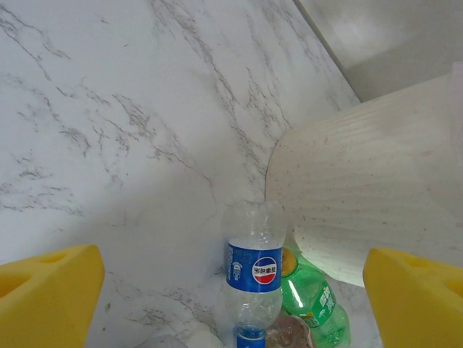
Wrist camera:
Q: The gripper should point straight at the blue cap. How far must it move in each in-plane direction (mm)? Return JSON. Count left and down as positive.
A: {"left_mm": -15, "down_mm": 214}
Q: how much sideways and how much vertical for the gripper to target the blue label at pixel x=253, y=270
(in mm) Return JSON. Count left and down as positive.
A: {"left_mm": -19, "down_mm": 141}
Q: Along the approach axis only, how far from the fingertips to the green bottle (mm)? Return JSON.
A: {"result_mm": 143}
